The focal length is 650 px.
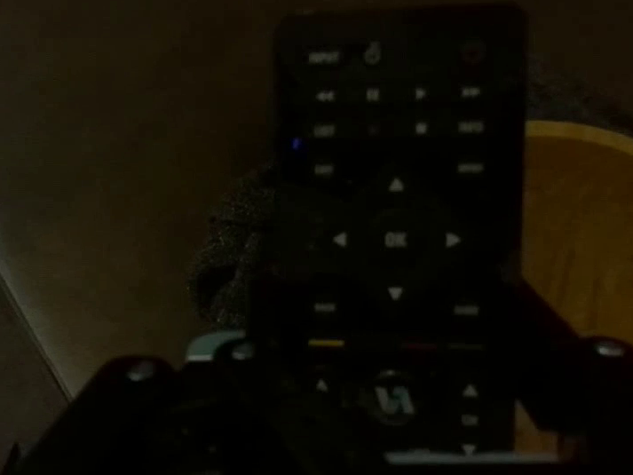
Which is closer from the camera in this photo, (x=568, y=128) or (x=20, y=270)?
(x=568, y=128)

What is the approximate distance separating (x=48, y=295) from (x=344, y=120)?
1.433 feet

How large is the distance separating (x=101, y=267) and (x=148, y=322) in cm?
5.8

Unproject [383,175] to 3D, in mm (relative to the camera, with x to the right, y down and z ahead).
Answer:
(15, -14, 153)

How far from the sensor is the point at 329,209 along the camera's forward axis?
0.503 ft

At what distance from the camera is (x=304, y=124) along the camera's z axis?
0.500ft

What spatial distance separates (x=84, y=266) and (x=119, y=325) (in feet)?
0.181

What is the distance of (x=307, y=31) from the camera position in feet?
0.499

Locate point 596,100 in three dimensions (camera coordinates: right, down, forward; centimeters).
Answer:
(22.3, -11.0, 53.9)

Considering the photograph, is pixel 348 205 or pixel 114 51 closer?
pixel 348 205

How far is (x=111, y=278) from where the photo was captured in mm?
512

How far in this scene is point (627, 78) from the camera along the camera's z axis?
54.5cm

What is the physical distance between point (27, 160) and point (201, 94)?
0.482 ft

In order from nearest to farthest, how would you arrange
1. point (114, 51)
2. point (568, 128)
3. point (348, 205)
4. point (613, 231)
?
point (348, 205) → point (568, 128) → point (613, 231) → point (114, 51)

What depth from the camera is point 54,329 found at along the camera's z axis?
1.723 ft

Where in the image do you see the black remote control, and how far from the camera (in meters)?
(396, 213), 0.153 meters

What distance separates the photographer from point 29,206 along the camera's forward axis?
503mm

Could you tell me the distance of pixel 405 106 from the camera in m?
0.152
